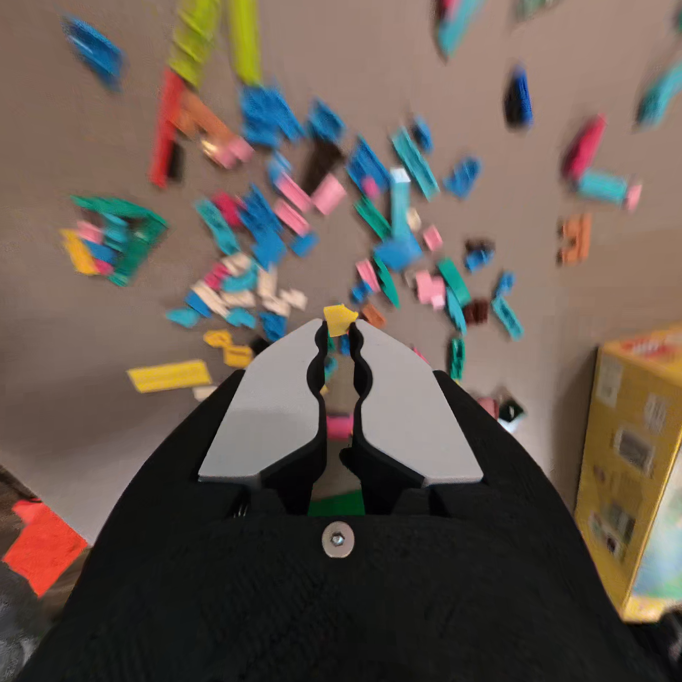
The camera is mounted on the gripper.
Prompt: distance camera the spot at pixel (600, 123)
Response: 14.2 centimeters

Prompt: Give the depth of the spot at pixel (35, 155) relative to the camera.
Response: 13.8 centimeters

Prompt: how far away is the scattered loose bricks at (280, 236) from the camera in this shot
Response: 16.2 centimeters

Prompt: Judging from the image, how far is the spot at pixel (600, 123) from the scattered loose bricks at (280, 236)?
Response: 17.1 centimeters

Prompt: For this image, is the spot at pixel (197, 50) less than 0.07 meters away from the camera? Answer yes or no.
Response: no

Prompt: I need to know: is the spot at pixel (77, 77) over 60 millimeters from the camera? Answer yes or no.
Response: yes

